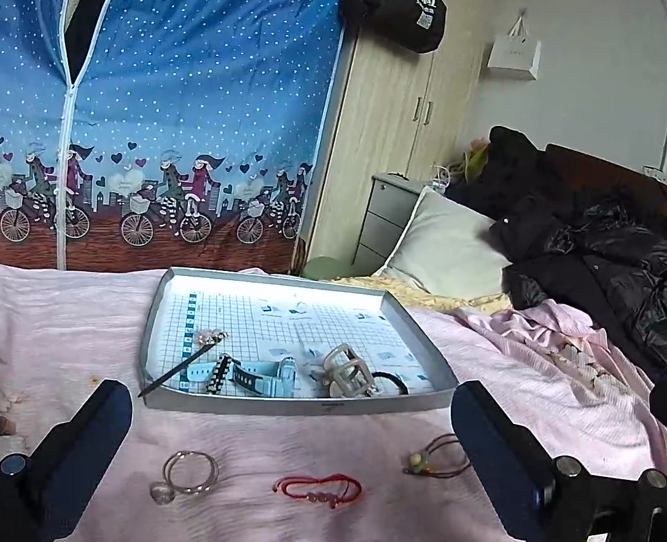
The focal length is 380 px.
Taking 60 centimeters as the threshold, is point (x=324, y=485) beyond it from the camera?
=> no
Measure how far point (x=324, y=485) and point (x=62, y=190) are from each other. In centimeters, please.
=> It comes to 95.2 centimeters.
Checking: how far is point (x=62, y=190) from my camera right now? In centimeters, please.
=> Estimated at 79.1 centimeters.
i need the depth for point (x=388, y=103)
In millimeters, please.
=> Maybe 1298 millimeters.
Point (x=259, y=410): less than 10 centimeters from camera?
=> no
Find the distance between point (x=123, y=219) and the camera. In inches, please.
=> Estimated at 36.1 inches.
